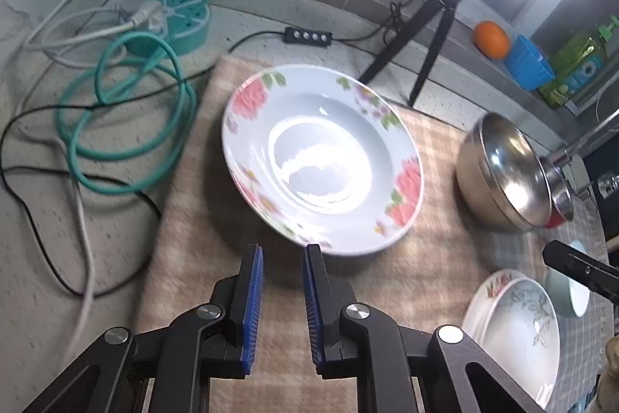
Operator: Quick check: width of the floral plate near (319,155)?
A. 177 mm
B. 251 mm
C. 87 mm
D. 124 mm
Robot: A
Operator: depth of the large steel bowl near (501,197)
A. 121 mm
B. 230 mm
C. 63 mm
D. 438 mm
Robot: B
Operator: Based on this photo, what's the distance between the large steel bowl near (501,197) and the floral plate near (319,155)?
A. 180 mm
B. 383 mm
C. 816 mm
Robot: A
